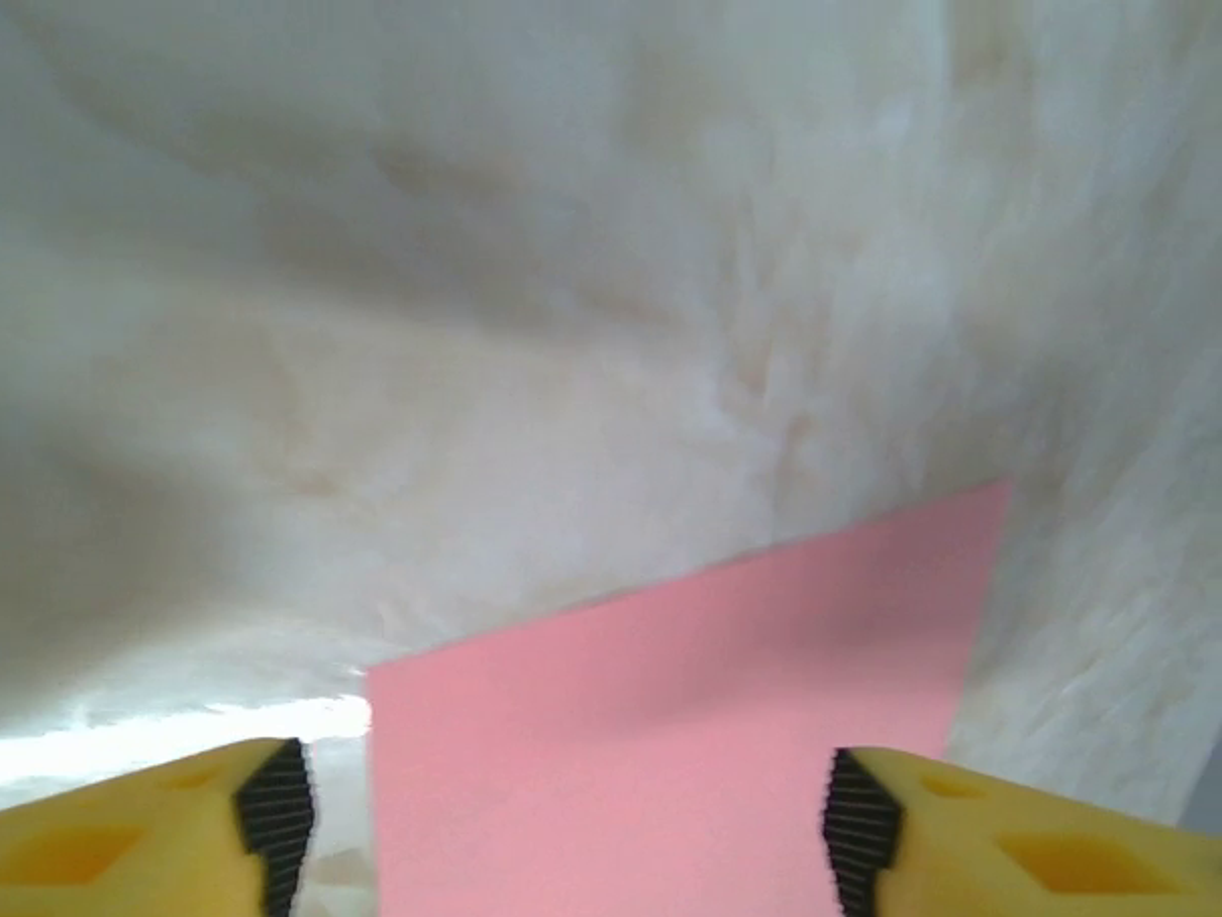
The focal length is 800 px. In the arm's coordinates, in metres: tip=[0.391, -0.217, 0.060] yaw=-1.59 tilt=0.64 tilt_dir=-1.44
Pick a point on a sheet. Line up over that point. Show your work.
Sheet: pixel (677, 748)
Going straight down, the gripper lands at: (404, 624)
Error right in the picture ≈ 0.062 m
Error up in the picture ≈ -0.053 m
Picture right, in the arm's axes = (cos(yaw), sin(yaw)) = (cos(-1.59), sin(-1.59)) = (-0.019, -1.000)
Picture up, in the arm's axes = (-sin(yaw), cos(yaw)) = (1.000, -0.019)
Move = error right · picture right + error up · picture up = 0.062 · (-0.019, -1.000) + (-0.053) · (1.000, -0.019) = (-0.054, -0.061) m
New position = tip + move = (0.391, -0.217) + (-0.054, -0.061) = (0.337, -0.278) m
Distance to move = √((-0.054)² + (-0.061)²) = 0.081 m
Lined up to begin with (within 0.02 m)? 0.081 ≥ 0.02, so no
